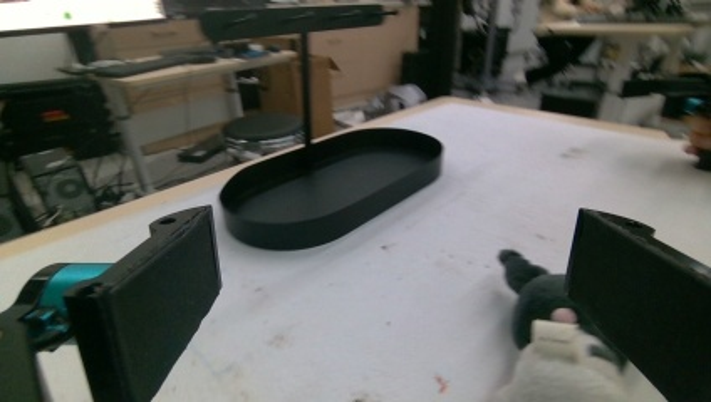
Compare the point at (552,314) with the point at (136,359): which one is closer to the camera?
The point at (136,359)
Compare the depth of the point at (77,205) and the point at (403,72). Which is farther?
The point at (403,72)
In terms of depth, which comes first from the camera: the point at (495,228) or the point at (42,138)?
The point at (495,228)
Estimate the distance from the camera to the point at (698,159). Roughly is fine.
0.47 m
